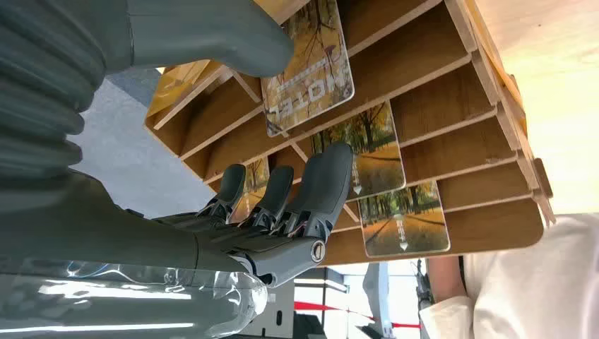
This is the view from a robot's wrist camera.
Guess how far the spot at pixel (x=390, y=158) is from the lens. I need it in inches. 6.3 inches
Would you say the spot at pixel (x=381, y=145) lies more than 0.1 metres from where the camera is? Yep
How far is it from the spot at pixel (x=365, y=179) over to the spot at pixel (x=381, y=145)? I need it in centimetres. 2.0 centimetres
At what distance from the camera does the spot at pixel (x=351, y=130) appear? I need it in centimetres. 17.7 centimetres
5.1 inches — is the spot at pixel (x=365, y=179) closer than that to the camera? Nope
